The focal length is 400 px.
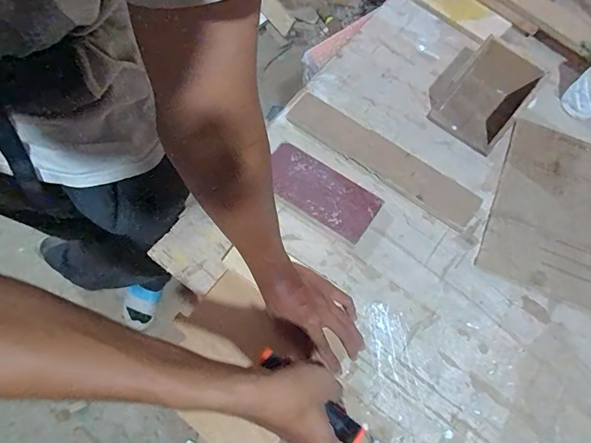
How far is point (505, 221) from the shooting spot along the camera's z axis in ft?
2.072

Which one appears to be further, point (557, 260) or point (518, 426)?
point (557, 260)

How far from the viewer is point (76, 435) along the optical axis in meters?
1.085

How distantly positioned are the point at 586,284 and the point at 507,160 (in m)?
0.225

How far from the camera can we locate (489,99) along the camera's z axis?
0.692 metres

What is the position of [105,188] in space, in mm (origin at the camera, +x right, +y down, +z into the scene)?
(-253, -45, 534)

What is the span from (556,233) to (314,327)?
1.361 feet

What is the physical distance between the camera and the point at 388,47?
76.5 cm

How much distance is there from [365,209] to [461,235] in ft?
0.516

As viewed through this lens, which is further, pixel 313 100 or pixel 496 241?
pixel 313 100

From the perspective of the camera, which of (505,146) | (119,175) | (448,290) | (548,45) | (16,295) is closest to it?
(16,295)

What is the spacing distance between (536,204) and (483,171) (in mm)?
96

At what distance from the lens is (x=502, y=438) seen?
51.5cm

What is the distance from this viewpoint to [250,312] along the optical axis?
56.3 cm

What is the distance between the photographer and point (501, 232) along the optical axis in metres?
0.625

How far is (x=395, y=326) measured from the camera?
1.868 feet

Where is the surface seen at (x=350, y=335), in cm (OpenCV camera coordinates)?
(7.1, 14.9, 52.2)

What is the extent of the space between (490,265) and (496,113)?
0.265 m

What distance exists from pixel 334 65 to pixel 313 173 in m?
0.251

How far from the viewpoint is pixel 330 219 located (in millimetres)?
610

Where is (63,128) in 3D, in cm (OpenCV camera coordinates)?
(-25.1, -10.1, 43.3)

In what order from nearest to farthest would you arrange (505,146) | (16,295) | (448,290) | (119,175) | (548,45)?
(16,295), (119,175), (448,290), (505,146), (548,45)
